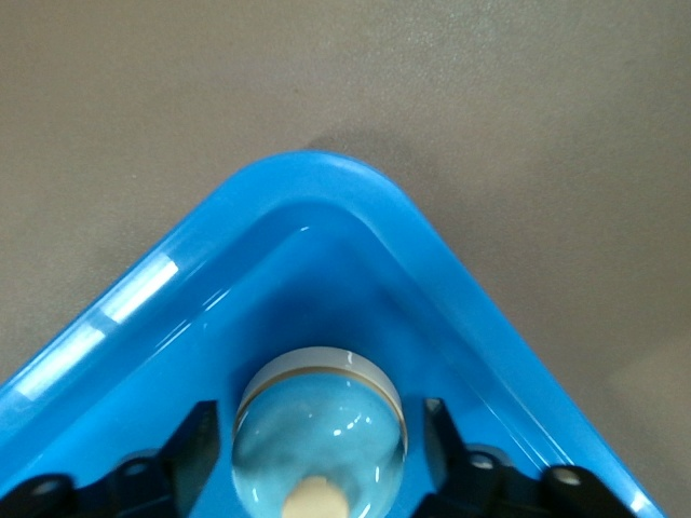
Guess how far the point at (605, 181) is from the lens.
14.6 centimeters

Please tell me whether the point at (303, 264) or the cream knob at pixel (315, 501) is farther from the camera.
The point at (303, 264)

I want to know how far the point at (76, 302) is from the camera.
15.4 centimeters

Between the point at (116, 284) and the point at (550, 178), what's closest to the camera?
The point at (116, 284)

What is the direct line distance between the cream knob at pixel (315, 501) and the point at (550, 178)?
12.9 centimeters

Estimate the camera's range to the point at (89, 249).
15.0 centimeters

